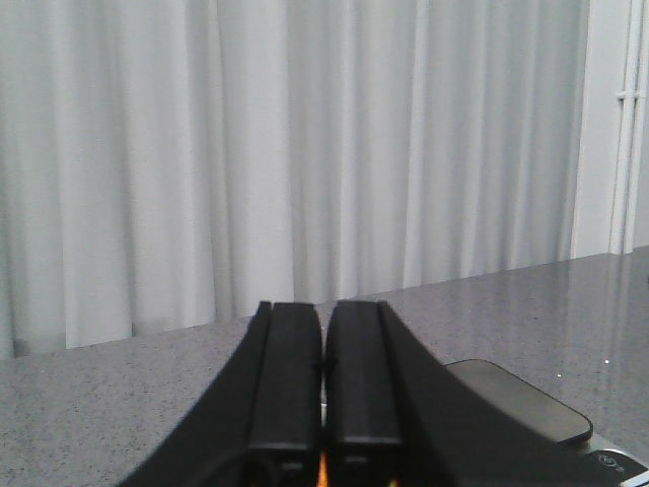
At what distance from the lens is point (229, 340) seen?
0.679 m

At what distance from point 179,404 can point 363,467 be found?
0.487m

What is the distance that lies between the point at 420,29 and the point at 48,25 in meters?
0.556

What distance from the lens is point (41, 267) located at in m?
0.641

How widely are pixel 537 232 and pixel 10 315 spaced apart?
93.6 cm

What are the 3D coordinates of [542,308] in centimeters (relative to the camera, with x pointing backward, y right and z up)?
(-77.1, 33.4, -13.5)

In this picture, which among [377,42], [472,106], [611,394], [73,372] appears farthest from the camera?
[472,106]

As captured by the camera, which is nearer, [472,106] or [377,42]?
[377,42]

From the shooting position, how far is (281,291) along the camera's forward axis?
77.5 cm

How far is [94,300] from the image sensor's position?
66.2cm

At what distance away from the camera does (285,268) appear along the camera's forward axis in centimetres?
77.2

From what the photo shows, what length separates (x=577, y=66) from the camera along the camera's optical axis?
1.019 meters

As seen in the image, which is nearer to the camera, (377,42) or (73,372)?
(73,372)

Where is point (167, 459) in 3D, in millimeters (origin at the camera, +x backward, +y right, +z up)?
(-63, -20, -30)

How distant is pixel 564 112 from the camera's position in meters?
1.021

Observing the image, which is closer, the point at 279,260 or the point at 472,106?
the point at 279,260

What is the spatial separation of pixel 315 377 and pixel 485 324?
0.676m

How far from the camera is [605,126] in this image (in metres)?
1.053

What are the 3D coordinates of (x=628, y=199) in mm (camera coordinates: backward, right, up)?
(-1078, 651, 46)

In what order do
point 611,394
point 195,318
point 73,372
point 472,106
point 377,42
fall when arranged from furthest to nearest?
point 472,106, point 377,42, point 195,318, point 73,372, point 611,394

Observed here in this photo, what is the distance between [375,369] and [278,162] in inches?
26.12

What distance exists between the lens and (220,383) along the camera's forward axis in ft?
0.267

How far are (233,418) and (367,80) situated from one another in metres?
0.791
